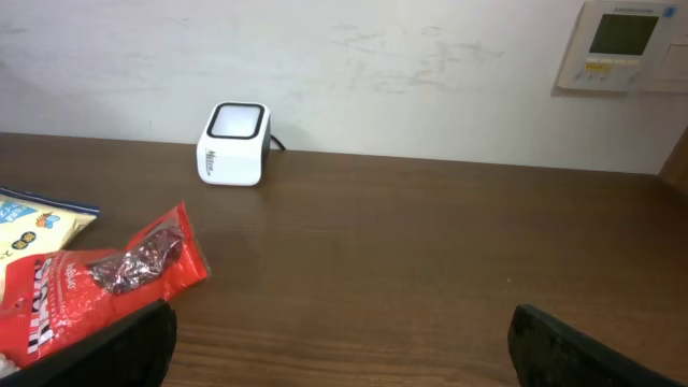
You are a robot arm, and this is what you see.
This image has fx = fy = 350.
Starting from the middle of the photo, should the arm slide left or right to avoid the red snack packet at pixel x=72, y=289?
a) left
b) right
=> b
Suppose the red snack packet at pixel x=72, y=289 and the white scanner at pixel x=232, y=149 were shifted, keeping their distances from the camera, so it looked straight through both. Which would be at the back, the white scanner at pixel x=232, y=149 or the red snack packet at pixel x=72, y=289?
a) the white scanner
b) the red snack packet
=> a
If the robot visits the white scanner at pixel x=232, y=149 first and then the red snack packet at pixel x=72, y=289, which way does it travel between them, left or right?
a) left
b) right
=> a
